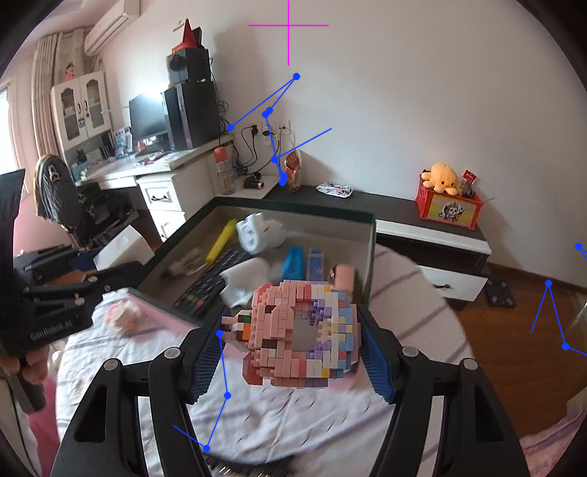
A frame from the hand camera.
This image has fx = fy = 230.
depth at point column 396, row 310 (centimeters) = 24.2
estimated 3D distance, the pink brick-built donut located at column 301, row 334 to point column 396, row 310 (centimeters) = 20.0
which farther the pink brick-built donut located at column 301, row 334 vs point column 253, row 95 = point column 253, row 95
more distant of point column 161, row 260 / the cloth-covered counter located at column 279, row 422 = point column 161, row 260
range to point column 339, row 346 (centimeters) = 8.4
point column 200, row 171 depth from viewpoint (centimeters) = 103.8
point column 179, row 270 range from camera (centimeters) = 29.8
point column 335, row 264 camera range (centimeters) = 31.2
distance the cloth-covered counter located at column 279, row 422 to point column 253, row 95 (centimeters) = 135.7
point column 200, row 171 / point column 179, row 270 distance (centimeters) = 90.4
